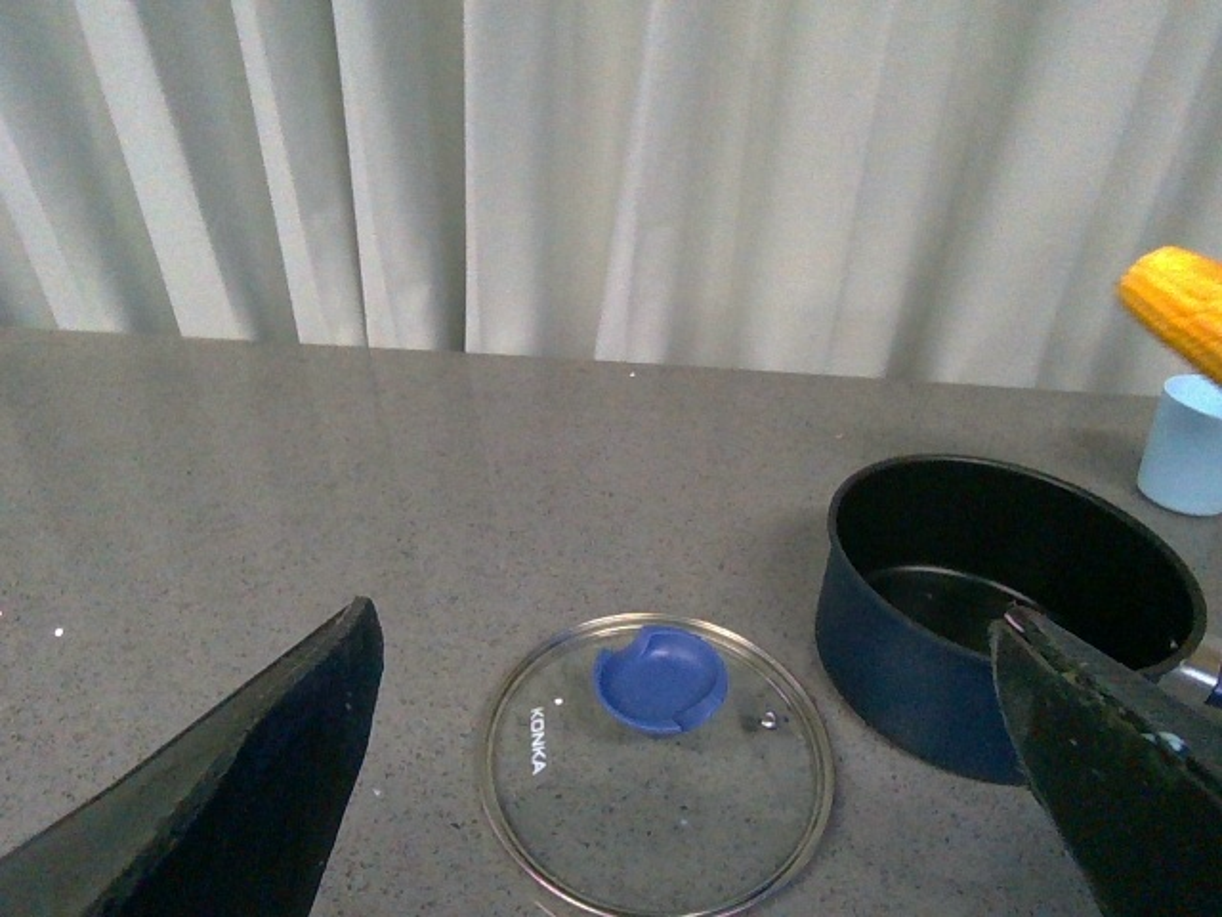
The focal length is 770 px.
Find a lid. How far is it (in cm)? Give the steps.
Location: (655, 763)
Edge pixels: (482, 765), (831, 765)
Span in the image = 831 - 482 = 349 px
True span ≈ 16.2 cm
Depth = focal length × true span / span in the image = 770 × 16.2 / 349 = 35.7 cm
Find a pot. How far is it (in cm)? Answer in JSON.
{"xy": [948, 543], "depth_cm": 46.2}
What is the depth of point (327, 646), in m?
0.087
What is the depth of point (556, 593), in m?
0.459
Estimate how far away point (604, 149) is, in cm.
65.1
